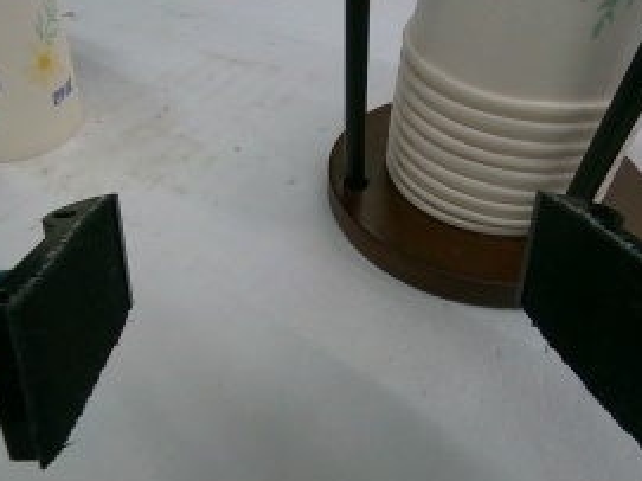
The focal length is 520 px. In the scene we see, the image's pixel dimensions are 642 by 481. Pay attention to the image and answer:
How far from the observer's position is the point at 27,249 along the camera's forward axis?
0.168 meters

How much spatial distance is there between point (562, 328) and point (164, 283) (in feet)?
0.370

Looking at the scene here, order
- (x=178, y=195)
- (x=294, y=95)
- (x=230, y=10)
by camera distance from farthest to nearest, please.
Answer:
(x=230, y=10) → (x=294, y=95) → (x=178, y=195)

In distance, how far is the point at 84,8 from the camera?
0.325 meters

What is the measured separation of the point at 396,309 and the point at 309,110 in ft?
0.380

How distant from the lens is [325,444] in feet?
0.408

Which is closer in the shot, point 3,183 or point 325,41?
point 3,183

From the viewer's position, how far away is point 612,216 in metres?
0.088

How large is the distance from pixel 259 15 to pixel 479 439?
27.4 cm

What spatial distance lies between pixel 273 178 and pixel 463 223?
2.93 inches

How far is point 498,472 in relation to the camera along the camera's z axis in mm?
121

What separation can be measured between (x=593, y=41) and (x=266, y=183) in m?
0.113

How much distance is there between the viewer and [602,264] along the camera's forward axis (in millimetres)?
82

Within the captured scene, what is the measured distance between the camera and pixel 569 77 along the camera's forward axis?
12.7cm

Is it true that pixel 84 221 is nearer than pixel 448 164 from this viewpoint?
Yes

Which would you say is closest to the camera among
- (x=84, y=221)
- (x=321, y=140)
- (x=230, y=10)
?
(x=84, y=221)

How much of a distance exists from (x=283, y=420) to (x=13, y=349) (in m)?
0.078

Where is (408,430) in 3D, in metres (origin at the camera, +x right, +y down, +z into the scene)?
(0.021, 0.047, 0.128)

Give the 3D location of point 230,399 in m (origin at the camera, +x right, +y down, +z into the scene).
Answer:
(-0.024, 0.041, 0.132)

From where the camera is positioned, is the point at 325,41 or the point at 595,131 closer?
the point at 595,131

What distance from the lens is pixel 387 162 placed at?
18.0 centimetres

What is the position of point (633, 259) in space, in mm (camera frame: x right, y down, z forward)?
(44, 3, 76)

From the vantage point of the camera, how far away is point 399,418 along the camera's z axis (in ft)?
0.426
